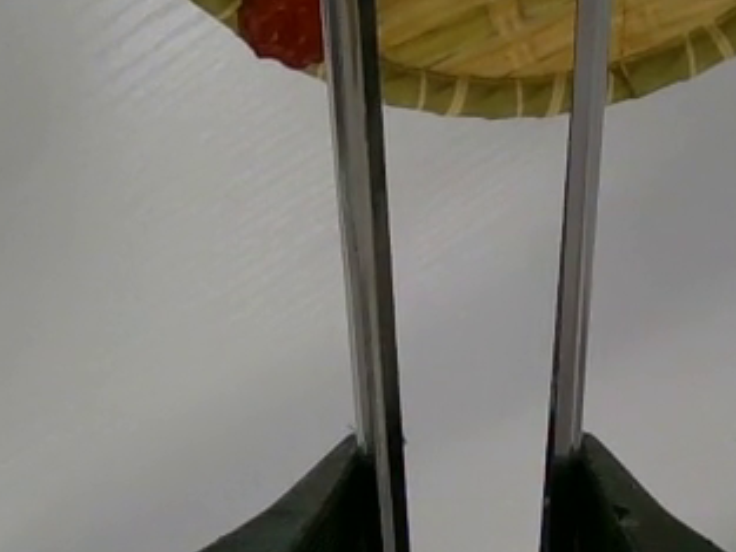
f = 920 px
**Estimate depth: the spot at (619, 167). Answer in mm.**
The camera is 238 mm from the spot at (619, 167).

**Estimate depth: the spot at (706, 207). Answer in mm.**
The camera is 249 mm from the spot at (706, 207).

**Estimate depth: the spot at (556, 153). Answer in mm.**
The camera is 234 mm from the spot at (556, 153).

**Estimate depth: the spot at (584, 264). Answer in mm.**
The camera is 260 mm from the spot at (584, 264).

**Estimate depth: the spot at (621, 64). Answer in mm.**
The camera is 198 mm from the spot at (621, 64).

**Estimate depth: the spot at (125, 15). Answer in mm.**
The camera is 206 mm from the spot at (125, 15).

